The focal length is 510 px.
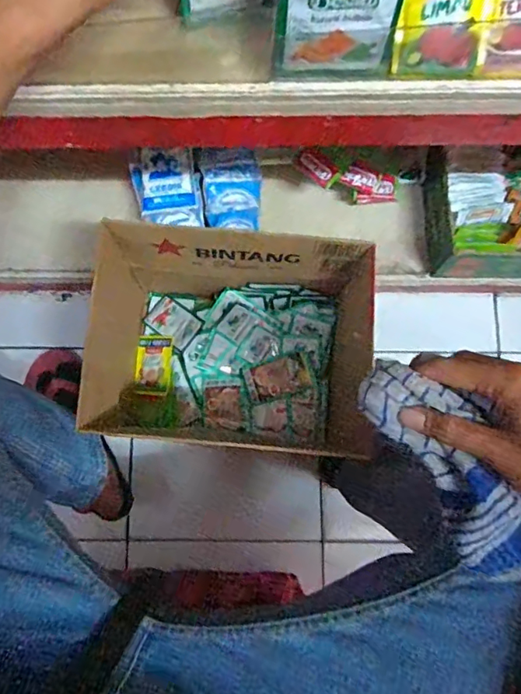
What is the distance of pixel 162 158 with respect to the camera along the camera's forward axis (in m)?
0.722

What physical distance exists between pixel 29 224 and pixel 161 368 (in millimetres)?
352

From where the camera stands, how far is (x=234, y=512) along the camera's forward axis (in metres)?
0.799

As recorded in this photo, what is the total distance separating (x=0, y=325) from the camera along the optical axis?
2.747ft

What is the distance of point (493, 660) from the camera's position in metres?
0.335

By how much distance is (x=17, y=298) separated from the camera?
0.830 meters

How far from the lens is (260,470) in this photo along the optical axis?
0.808 metres

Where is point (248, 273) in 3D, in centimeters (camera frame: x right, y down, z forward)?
(-1.8, -10.2, 71.7)

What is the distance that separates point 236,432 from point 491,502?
50.2 cm

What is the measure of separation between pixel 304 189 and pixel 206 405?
1.238 feet

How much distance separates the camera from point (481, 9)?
36.4 centimetres

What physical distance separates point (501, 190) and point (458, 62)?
41.1 centimetres

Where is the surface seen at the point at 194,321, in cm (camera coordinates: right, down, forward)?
(-10.4, -3.9, 79.4)

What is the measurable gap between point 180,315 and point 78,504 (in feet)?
1.053

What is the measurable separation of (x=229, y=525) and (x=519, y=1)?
2.333 ft

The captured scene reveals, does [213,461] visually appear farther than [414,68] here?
Yes

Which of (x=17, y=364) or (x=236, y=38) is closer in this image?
(x=236, y=38)

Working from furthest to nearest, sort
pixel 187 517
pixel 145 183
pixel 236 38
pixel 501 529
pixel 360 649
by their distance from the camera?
pixel 187 517 → pixel 145 183 → pixel 236 38 → pixel 360 649 → pixel 501 529

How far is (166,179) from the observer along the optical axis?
71.4 cm

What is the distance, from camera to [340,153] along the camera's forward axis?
728mm

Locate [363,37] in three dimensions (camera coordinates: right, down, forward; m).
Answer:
(0.069, -0.209, 0.350)

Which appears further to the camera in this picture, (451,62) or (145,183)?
(145,183)

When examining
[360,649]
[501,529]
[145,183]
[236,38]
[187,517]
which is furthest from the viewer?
[187,517]
